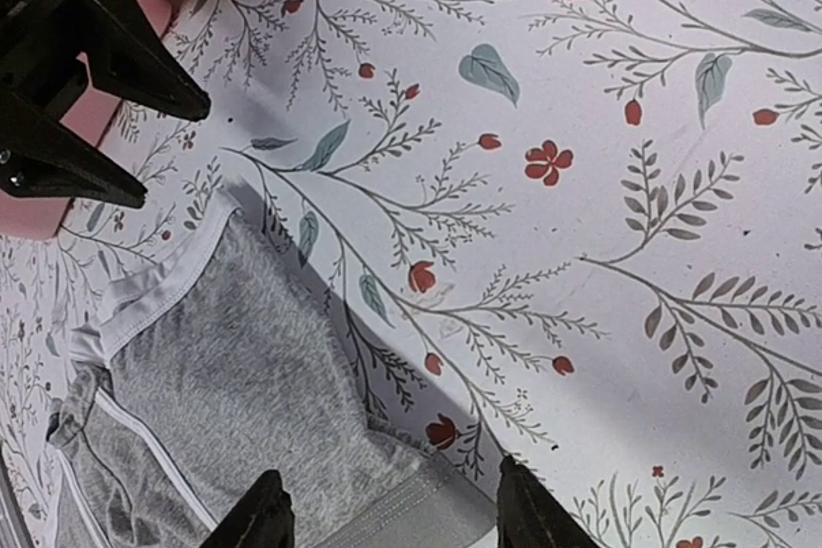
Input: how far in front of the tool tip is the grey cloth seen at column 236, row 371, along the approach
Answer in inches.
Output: 4 inches.
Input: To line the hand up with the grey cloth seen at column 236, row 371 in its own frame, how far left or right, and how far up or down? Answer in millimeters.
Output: Left 67 millimeters; down 41 millimeters.
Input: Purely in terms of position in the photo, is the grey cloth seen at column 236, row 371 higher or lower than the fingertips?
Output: Higher.
